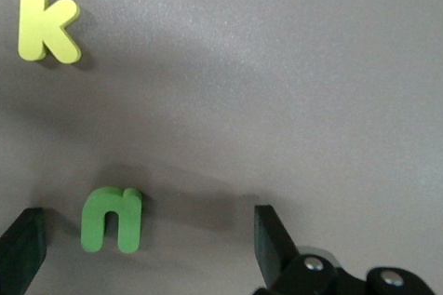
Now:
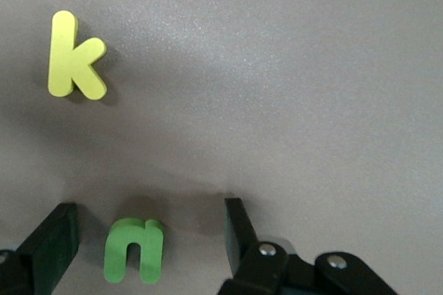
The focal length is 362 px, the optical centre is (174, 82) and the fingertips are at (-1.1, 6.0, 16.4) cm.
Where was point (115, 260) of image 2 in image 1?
[93, 228]
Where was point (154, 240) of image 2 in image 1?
[132, 209]
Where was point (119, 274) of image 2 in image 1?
[97, 243]
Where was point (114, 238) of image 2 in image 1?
[91, 207]
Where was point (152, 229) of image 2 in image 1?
[130, 198]
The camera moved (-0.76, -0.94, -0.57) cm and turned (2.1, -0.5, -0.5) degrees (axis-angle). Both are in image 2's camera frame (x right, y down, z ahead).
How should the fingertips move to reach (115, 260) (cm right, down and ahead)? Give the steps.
Same point in image 1: (93, 228)
Lens distortion: small
Without the rotation = (93, 228) rotated by (-2.1, 0.5, 0.5) degrees = (94, 243)
Disparity in x = 94 - 115 = -21 px
Pixels from centre = 94 - 174 = -80 px
Depth = (focal length · move right - pixels from centre · move ahead) / disparity = (362 · (-0.76) - (-80) · (-0.57)) / (-21) = (-275.12 - 45.6) / (-21) = -320.72 / (-21) = 15.3 cm
Right of the camera = (x - centre x) · depth / focal length = (115 - 174) · 15.3 / 362 = -2.5 cm
Down from the camera = (y - centre y) · depth / focal length = (260 - 82) · 15.3 / 362 = 7.5 cm
Offset = (right, down, depth) - fingertips = (-2.5, 7.5, 15.3) - (-1.1, 6.0, 16.4) = (-1.4, 1.5, -1.1) cm
Between the fingers? maybe
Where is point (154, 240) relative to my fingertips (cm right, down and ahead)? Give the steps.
Same point in image 1: (132, 209)
Lens distortion: small
Without the rotation = (132, 209) rotated by (-2.1, 0.5, 0.5) degrees = (133, 224)
Disparity in x = 133 - 154 = -21 px
Pixels from centre = 133 - 174 = -41 px
Depth = (focal length · move right - pixels from centre · move ahead) / disparity = (362 · (-0.76) - (-41) · (-0.57)) / (-21) = (-275.12 - 23.37) / (-21) = -298.49 / (-21) = 14.2 cm
Right of the camera = (x - centre x) · depth / focal length = (154 - 174) · 14.2 / 362 = -0.8 cm
Down from the camera = (y - centre y) · depth / focal length = (240 - 82) · 14.2 / 362 = 6.2 cm
Offset = (right, down, depth) - fingertips = (-0.8, 6.2, 14.2) - (-1.1, 6.0, 16.4) = (0.3, 0.2, -2.2) cm
Between the fingers? yes
